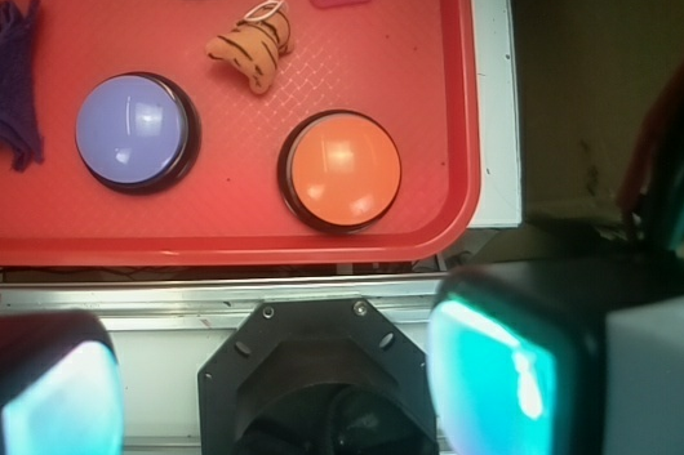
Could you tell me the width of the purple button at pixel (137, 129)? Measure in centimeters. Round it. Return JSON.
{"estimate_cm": 7}
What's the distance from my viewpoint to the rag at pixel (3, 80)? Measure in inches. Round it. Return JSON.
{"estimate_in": 11}
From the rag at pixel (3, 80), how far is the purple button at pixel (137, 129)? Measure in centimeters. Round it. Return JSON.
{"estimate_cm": 10}
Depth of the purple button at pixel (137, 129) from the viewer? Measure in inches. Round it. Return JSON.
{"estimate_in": 11}
